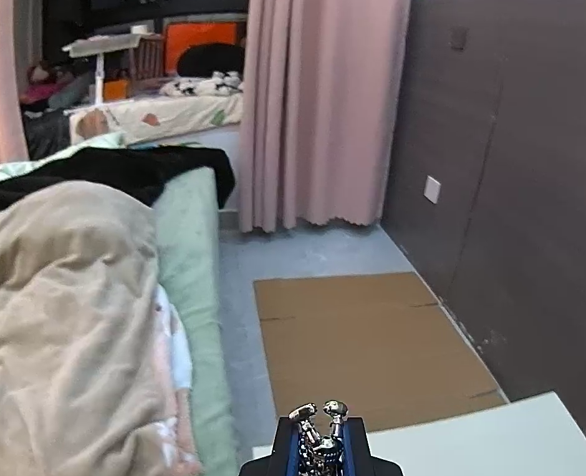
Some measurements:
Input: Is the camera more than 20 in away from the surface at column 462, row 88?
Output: Yep.
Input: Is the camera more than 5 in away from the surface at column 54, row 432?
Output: Yep.
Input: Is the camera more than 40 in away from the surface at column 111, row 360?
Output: Nope.
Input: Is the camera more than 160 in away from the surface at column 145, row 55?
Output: Nope.
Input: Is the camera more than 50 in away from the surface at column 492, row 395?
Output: Nope.
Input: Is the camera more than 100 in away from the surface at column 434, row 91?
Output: Nope.
